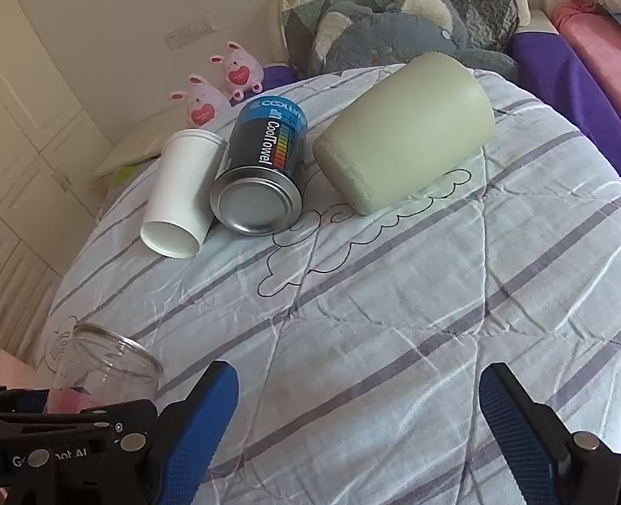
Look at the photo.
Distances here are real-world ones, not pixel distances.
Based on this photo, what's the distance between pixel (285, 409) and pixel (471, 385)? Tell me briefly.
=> The estimated distance from pixel (471, 385) to pixel (285, 409) is 90 mm.
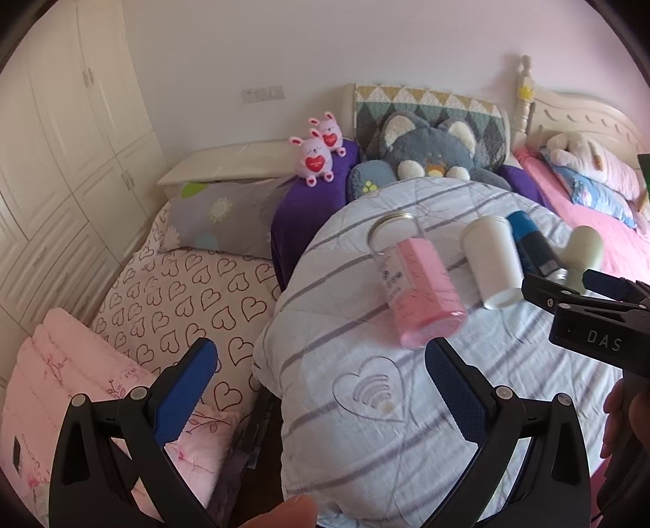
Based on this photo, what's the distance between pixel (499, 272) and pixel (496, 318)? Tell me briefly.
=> The estimated distance from pixel (496, 318) to pixel (499, 272) is 55 mm.
